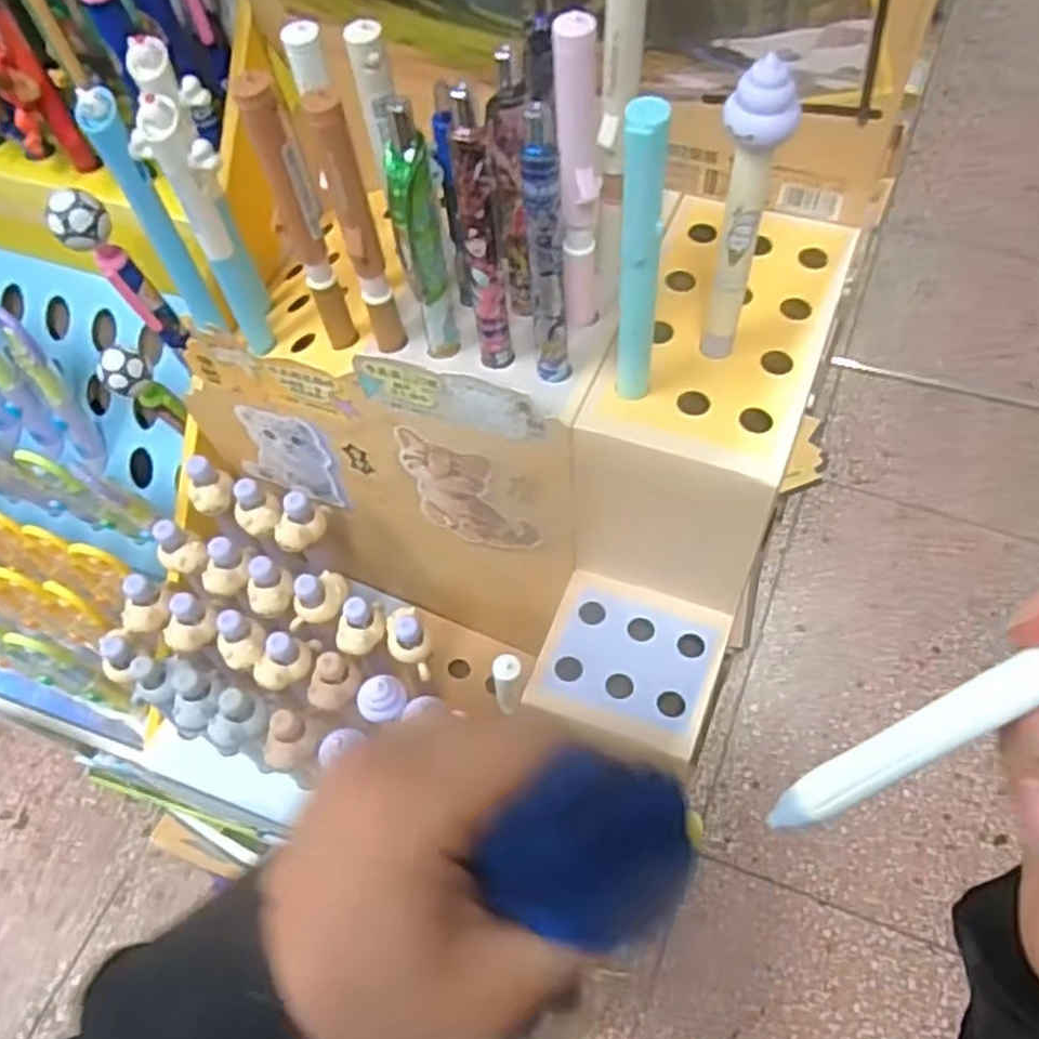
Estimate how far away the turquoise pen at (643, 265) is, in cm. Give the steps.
Opposite edges: (648, 95), (637, 400)
Real size across the line of sight ≈ 8.7 cm
Size in the image = sqrt((648 - 637)^2 + (400 - 95)^2) = 305 px
Focal length ≈ 830 px
Distance = focal length * real size / size in the image = 830 * 8.7 / 305 = 23.7 cm
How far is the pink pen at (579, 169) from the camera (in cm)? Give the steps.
Opposite edges: (573, 11), (581, 327)
Real size across the line of sight ≈ 9.7 cm
Size in the image = sqrt((581 - 573)^2 + (327 - 11)^2) = 316 px
Distance = focal length * real size / size in the image = 830 * 9.7 / 316 = 25.5 cm
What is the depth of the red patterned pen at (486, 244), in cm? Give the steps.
Opposite edges: (460, 83), (496, 369)
Real size across the line of sight ≈ 8.7 cm
Size in the image = sqrt((496 - 460)^2 + (369 - 83)^2) = 288 px
Distance = focal length * real size / size in the image = 830 * 8.7 / 288 = 25.1 cm
